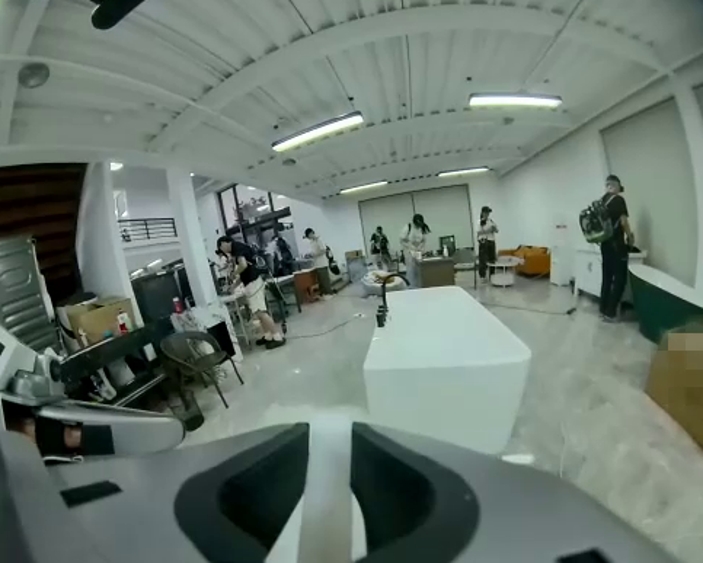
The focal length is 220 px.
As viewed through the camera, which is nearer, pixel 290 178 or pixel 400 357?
pixel 400 357

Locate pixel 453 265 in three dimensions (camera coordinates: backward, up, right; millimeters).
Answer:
(-2908, 239, 1379)

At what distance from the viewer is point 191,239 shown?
7.566 ft

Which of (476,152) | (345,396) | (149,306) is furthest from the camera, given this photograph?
(476,152)

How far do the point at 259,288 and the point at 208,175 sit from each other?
1.948 metres

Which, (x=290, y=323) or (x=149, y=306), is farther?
(x=290, y=323)

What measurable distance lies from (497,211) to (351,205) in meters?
3.942

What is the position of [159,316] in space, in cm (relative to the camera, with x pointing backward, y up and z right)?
(-200.5, -33.7, -224.1)

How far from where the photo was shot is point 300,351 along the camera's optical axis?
7.962 ft

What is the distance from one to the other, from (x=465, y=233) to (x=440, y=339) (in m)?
5.764

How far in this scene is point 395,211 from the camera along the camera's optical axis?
617.0cm

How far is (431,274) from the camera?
2981mm

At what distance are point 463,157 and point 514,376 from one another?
215.78 inches

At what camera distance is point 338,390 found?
5.229 ft

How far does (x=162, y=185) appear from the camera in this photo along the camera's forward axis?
616.0 centimetres

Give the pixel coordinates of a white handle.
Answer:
(320, 525)

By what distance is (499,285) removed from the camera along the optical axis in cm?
390.4

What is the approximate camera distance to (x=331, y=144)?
3.483 meters
